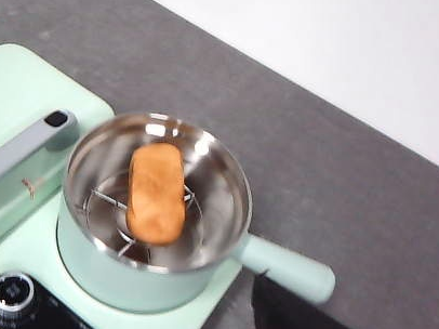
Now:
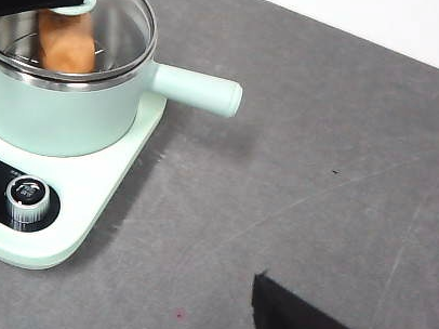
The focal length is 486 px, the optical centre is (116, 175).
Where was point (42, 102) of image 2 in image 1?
[124, 273]
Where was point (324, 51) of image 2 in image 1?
[424, 195]
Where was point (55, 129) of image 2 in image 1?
[131, 293]
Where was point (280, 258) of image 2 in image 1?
out of view
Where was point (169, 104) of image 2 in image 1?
hidden
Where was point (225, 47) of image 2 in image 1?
[316, 177]
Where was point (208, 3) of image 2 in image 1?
[303, 122]
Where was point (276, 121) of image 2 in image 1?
[360, 278]
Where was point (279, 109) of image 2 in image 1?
[366, 263]
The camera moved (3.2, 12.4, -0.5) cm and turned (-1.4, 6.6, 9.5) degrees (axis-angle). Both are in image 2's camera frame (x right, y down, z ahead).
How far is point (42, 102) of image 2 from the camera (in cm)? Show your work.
Match in image 1: (124, 273)
Lens distortion: small
Without the rotation = (124, 273) rotated by (1.4, -6.6, -9.5) degrees = (83, 263)
Disparity in y = 263 - 102 = 161 px
Pixels from centre = 263 - 175 = 88 px
Depth = (focal length × move down - pixels from centre × move ahead) / disparity = (486 × 12.4 - 88 × (-0.5)) / 161 = (6026.4 - (-44)) / 161 = 6070.4 / 161 = 37.7 cm
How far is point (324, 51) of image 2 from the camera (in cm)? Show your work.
Match in image 1: (424, 195)
Lens distortion: small
Without the rotation = (424, 195) rotated by (1.4, -6.6, -9.5) degrees = (349, 139)
Disparity in y = 139 - 51 = 88 px
Pixels from centre = 139 - 175 = -36 px
Depth = (focal length × move down - pixels from centre × move ahead) / disparity = (486 × 12.4 - (-36) × (-0.5)) / 88 = (6026.4 - 18) / 88 = 6008.4 / 88 = 68.3 cm
